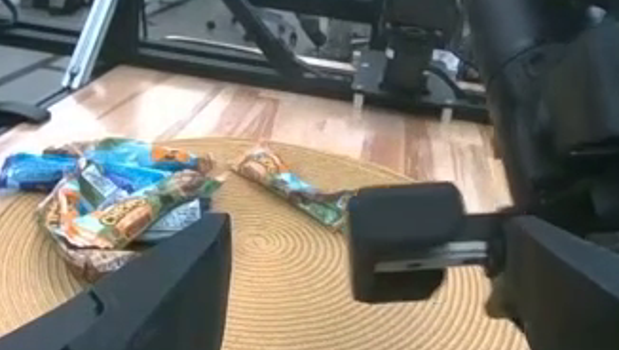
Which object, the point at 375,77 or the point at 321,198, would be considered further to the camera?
the point at 375,77

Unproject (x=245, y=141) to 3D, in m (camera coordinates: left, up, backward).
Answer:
(0.060, 0.032, -0.584)

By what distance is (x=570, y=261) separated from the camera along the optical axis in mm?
86

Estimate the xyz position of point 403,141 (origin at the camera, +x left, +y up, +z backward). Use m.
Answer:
(-0.095, 0.034, -0.629)

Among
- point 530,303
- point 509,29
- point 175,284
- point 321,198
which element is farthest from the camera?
point 321,198

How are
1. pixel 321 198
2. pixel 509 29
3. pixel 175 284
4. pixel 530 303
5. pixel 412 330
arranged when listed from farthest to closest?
pixel 321 198, pixel 412 330, pixel 509 29, pixel 530 303, pixel 175 284

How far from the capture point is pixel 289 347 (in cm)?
35.1

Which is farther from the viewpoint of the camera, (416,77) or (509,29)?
(416,77)

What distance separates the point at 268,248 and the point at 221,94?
323 millimetres

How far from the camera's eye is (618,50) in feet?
0.580

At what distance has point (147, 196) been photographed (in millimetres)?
410

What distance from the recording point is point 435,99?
736 millimetres

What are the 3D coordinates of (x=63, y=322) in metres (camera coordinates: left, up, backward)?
(0.026, -0.016, -0.067)

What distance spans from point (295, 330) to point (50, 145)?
11.37 inches

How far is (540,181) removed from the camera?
206 millimetres

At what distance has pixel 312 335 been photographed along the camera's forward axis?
1.186 ft

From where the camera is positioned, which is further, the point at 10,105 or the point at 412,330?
the point at 10,105

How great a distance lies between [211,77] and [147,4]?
123 millimetres

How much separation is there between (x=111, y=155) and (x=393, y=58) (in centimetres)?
35.3

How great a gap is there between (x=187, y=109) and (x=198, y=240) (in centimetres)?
58.0

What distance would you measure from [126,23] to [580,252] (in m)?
0.720

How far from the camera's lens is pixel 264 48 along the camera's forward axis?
0.742 metres

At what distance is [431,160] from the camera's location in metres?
0.599
